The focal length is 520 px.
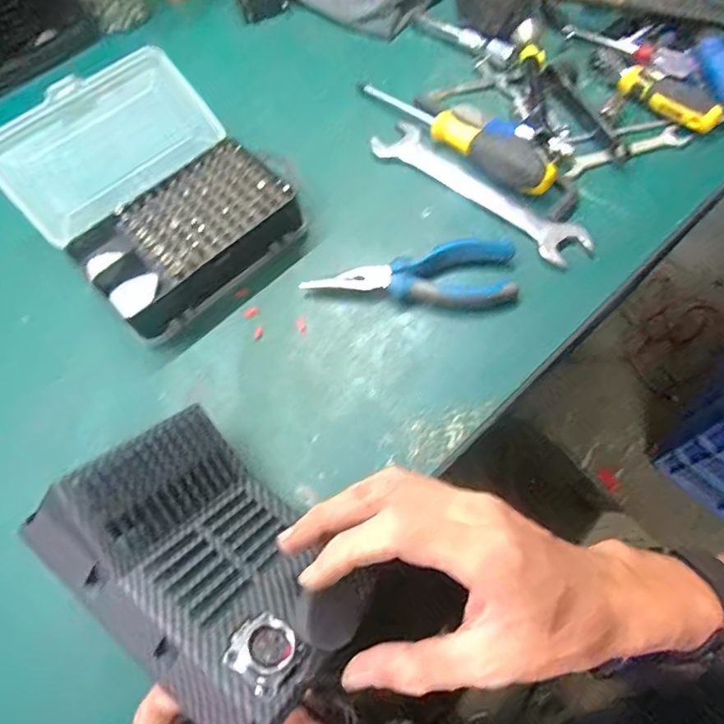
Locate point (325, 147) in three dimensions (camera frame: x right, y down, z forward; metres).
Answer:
(-0.032, -0.191, 0.459)

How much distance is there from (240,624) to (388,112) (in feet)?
1.361

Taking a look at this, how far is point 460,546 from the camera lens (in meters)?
0.224

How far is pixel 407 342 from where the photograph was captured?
376 millimetres

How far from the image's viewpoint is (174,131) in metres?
0.427

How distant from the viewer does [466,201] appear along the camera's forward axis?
42.2cm

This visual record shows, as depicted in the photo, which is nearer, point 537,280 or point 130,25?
point 537,280

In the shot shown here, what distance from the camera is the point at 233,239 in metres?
0.380

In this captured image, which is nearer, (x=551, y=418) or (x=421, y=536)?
(x=421, y=536)

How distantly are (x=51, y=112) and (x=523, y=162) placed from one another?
0.365 meters

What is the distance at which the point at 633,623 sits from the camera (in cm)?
24.7

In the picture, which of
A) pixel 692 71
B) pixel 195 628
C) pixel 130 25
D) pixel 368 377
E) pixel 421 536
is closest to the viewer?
pixel 421 536

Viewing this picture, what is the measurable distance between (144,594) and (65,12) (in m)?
0.558

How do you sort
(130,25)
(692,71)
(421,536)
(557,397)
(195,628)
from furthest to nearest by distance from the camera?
(557,397)
(130,25)
(692,71)
(195,628)
(421,536)

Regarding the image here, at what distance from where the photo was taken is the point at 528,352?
37.3 cm

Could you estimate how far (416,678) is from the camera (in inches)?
8.74

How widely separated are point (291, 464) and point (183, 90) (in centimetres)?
31.3

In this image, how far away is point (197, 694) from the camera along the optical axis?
236 mm

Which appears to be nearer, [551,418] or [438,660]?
[438,660]

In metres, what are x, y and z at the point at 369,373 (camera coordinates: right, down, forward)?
(0.006, 0.008, 0.369)

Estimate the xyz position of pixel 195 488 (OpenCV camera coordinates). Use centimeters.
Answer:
(-9.2, 7.0, 29.4)

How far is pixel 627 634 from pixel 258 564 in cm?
18.6

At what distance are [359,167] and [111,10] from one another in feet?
1.089
